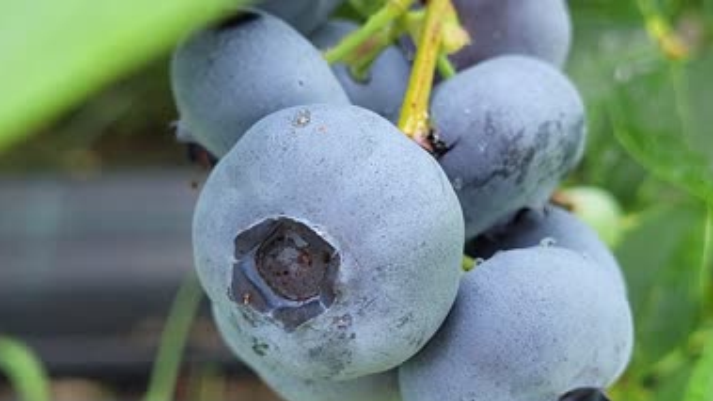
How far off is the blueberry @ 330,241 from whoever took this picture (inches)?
4.4 in.
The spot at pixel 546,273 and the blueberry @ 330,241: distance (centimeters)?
2.2 cm.
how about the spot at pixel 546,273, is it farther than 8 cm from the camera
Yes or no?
Yes.
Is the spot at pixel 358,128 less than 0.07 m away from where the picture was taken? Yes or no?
No.
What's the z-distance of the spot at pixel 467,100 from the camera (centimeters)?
13.0 cm.
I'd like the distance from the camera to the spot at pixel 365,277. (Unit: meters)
0.113 m.
